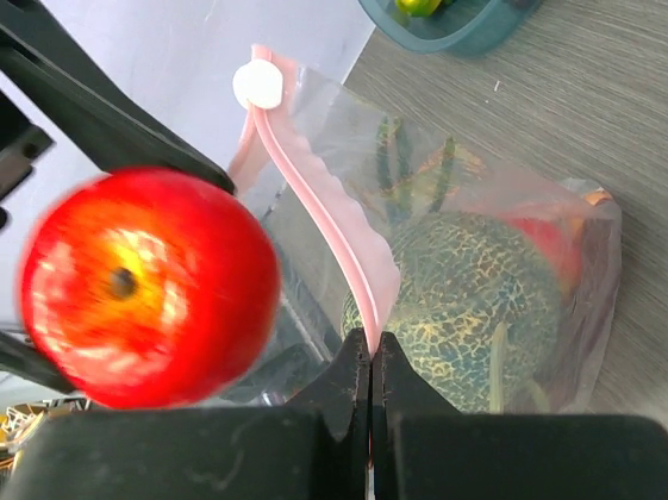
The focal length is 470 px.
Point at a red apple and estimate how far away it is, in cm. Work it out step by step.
Pixel: (149, 285)
Edges: (63, 200), (239, 376)
Size in pixels = sqrt((239 - 63)^2 + (376 - 200)^2) = 249 px
Physical size ≈ 7.2 cm
Depth = focal length * physical size / size in pixels = 470 * 7.2 / 249 = 13.6 cm
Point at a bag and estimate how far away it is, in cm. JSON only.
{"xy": [485, 262], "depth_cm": 22.1}
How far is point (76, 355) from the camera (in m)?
0.129
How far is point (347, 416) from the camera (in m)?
0.079
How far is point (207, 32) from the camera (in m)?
0.589
